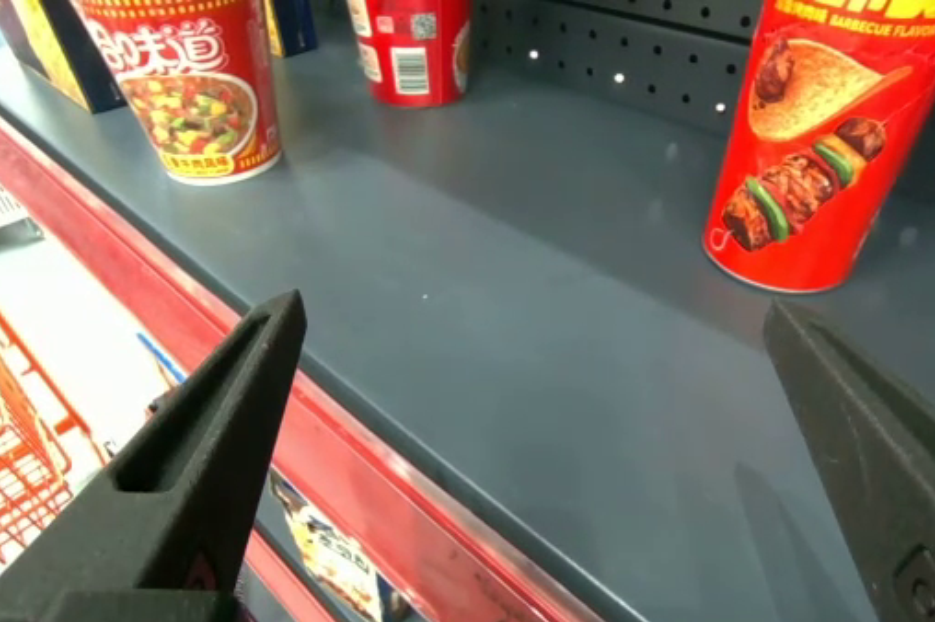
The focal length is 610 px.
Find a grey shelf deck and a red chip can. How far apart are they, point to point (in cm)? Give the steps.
Grey shelf deck: at (532, 341), depth ≈ 22.4 cm
Red chip can: at (411, 30), depth ≈ 34.5 cm
Gap across the image ≈ 18.6 cm
Depth gap = 34.5 − 22.4 = 12.1 cm
Straight-line distance = √(gap across the image² + depth gap²) = √(18.6² + 12.1²) = 22.2 cm
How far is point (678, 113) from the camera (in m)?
0.367
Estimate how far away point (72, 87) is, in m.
0.388
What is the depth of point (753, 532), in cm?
17.3
